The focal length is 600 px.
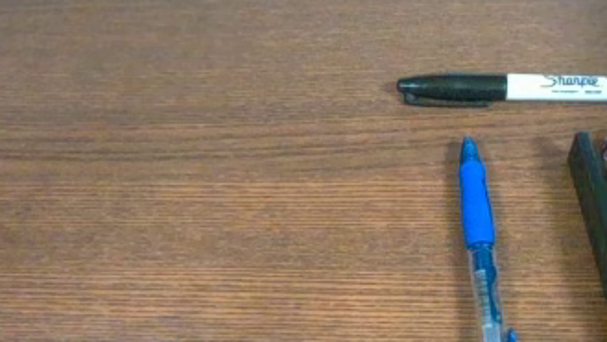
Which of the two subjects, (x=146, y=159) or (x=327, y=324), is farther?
(x=146, y=159)

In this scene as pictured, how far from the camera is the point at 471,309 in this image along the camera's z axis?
0.217 meters

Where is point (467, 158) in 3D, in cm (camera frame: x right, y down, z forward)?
(7.1, -0.5, 25.3)

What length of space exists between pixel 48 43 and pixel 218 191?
15.0cm

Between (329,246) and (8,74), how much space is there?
0.670 feet

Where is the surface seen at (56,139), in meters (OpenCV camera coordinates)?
(-0.116, -0.014, 0.300)

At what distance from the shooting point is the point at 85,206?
0.271 meters

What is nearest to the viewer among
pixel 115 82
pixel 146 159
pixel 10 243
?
pixel 10 243

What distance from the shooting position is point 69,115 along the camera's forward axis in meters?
0.310

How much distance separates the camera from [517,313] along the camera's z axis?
21.4 centimetres

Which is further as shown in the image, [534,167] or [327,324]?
[534,167]

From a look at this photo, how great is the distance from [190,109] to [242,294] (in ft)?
0.353

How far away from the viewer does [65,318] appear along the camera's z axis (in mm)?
237

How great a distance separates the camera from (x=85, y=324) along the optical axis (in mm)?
234

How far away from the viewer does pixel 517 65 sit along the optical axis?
11.68 inches

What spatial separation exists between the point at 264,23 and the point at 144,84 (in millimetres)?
73

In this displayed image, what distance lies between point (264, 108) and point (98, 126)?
0.263ft

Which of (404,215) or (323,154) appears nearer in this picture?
(404,215)

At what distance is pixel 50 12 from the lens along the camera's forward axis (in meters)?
0.367

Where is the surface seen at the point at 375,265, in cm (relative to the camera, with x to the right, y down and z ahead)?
(2.9, 3.8, 23.5)

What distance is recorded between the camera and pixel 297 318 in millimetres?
224

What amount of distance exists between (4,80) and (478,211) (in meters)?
0.252

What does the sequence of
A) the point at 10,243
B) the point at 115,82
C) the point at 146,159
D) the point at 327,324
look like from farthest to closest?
the point at 115,82 > the point at 146,159 > the point at 10,243 > the point at 327,324
